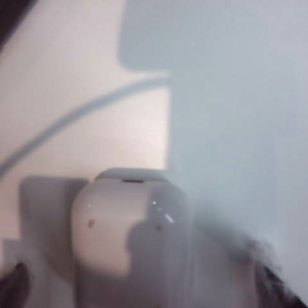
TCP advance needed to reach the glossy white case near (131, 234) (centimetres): 0.6
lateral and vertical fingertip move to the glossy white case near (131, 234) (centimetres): 0.3 to the left, then 0.8 up
